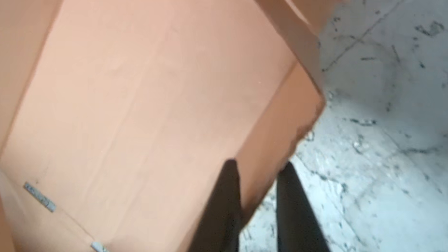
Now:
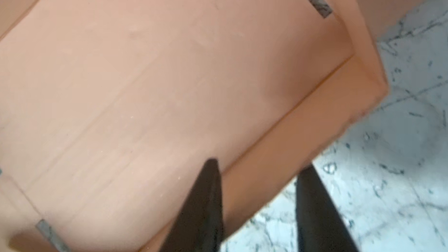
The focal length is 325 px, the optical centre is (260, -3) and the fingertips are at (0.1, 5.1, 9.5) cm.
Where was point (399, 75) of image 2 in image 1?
[340, 23]
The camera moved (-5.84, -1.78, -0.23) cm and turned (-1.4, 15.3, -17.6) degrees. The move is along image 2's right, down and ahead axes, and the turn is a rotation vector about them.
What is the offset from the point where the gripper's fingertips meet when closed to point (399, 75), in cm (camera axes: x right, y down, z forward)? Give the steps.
Match in image 1: (340, 23)
Lens distortion: small
With the camera's turn undone = (340, 23) rotated by (1.4, -15.3, 17.6) degrees = (243, 24)
Disparity in x = 243 - 399 = -156 px
Pixels from centre = 243 - 260 = -17 px
Depth = (focal length · move right - pixels from centre · move ahead) / disparity = (325 · (-5.84) - (-17) · (-0.23)) / (-156) = (-1898 - 3.91) / (-156) = -1901.91 / (-156) = 12.2 cm
Right of the camera ≈ 5.2 cm
Down from the camera ≈ 2.7 cm
From the fingertips = (right, down, depth) - fingertips = (5.2, 2.7, 12.2) - (0.1, 5.1, 9.5) = (5.1, -2.4, 2.7) cm
Is that point where the fingertips would close? no
